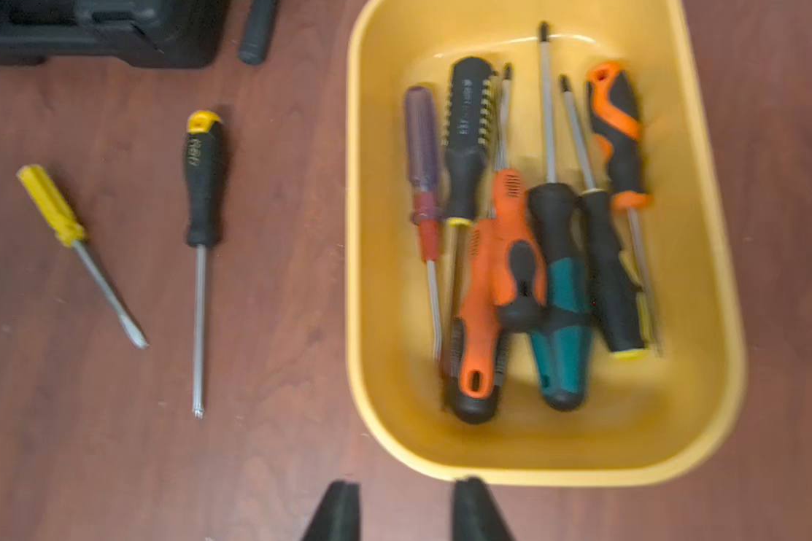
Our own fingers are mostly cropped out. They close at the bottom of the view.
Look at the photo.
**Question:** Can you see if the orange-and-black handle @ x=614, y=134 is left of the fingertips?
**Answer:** No

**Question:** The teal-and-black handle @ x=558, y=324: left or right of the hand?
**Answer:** right

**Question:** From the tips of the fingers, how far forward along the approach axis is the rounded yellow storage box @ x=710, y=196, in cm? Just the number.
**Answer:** 13.2

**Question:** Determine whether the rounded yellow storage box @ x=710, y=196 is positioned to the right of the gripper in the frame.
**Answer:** Yes

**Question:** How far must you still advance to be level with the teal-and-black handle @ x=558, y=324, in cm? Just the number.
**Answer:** 13.4

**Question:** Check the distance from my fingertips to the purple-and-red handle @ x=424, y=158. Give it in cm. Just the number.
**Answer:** 21.6

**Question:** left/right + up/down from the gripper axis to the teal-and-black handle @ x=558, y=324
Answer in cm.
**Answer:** right 7.1; down 5.7

